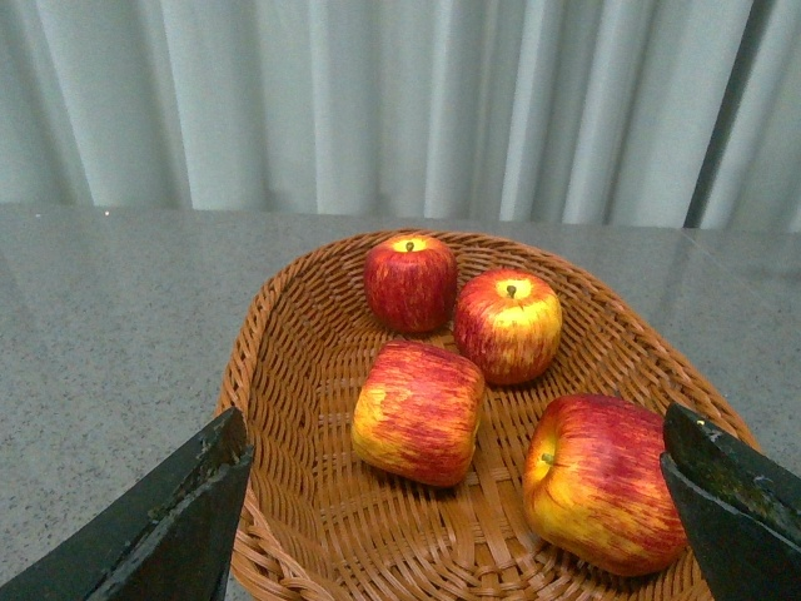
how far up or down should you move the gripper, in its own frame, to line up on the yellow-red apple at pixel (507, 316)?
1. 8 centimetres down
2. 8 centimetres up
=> 1
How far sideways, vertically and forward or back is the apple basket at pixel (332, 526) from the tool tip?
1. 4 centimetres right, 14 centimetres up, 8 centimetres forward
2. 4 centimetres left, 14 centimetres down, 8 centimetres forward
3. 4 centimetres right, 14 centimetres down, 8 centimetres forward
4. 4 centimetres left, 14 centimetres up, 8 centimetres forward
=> 2
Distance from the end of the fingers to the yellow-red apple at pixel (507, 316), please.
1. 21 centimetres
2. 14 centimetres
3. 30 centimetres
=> 1
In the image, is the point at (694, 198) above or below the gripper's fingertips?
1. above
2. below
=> 1
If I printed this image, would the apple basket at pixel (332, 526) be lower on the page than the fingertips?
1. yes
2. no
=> 1
